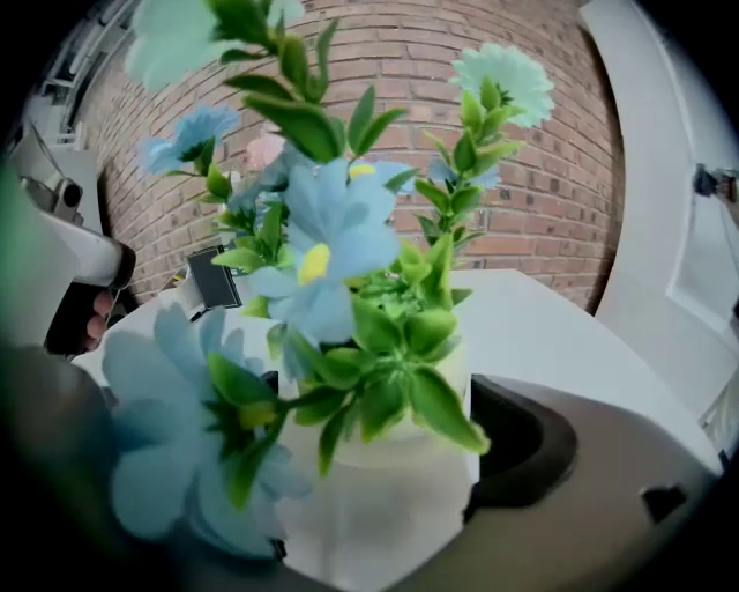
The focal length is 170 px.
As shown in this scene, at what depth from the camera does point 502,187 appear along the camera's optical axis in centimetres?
31.2

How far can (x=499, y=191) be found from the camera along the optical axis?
1.038ft

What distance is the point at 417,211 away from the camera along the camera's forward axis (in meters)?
0.347

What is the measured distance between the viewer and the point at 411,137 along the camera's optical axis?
11.01 inches

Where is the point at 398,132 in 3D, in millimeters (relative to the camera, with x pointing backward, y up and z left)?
(-276, 328, -57)

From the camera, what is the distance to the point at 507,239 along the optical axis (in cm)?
36.4

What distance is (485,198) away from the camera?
0.326m

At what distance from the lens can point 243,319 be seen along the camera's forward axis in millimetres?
249

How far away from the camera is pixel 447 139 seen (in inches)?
10.89

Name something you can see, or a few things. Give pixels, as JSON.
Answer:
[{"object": "flower pot", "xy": [398, 449]}]

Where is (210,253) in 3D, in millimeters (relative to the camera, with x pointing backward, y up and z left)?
(-235, 70, 277)

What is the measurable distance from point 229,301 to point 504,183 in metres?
0.641
